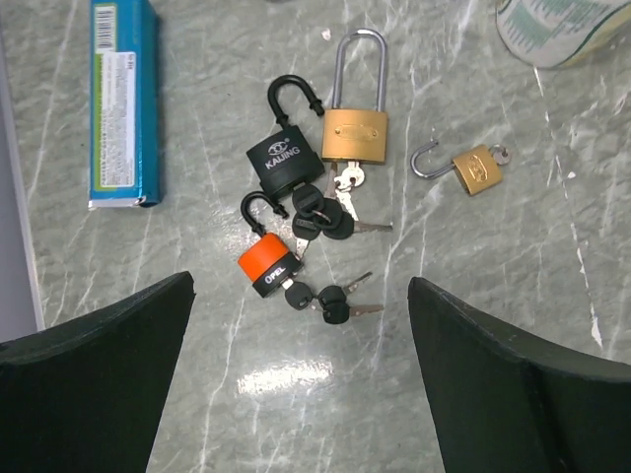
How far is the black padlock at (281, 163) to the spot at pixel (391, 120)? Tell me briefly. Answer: They're about 11 cm apart.
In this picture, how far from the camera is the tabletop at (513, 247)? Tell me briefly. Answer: It's roughly 34 cm from the lens.
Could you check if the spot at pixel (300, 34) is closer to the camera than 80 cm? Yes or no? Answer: Yes
